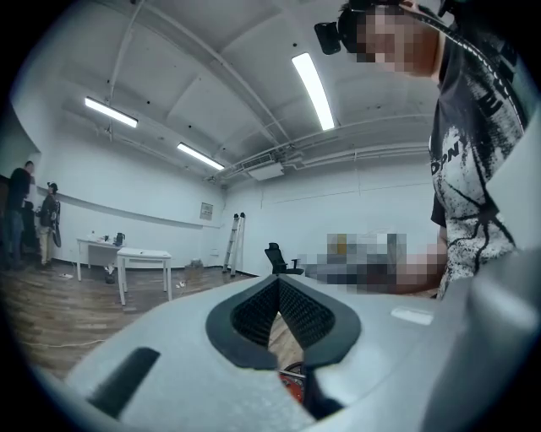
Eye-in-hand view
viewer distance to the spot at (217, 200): 465 cm
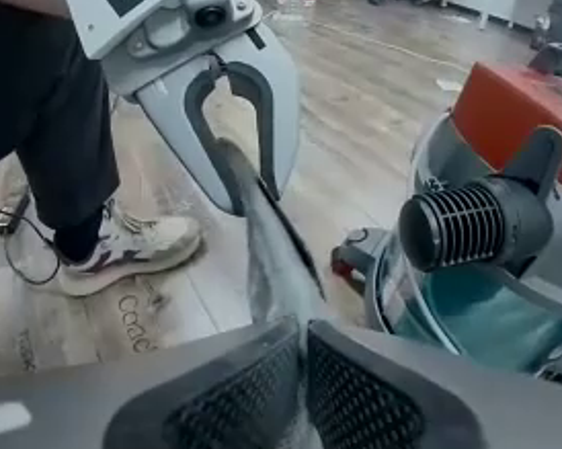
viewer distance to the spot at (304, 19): 205 cm
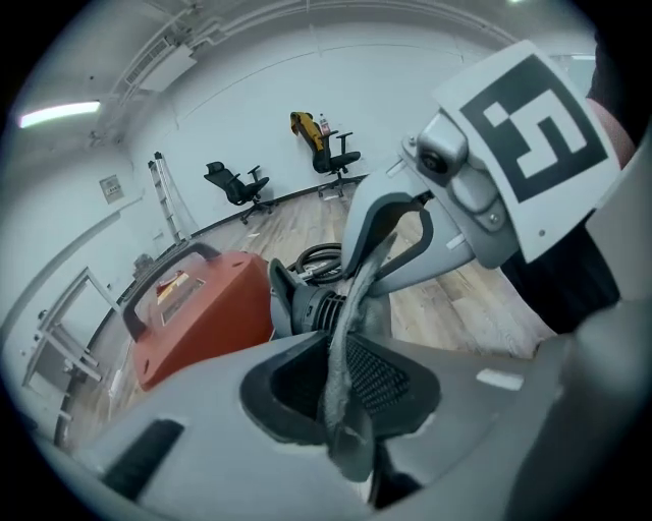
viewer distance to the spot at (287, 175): 235 cm
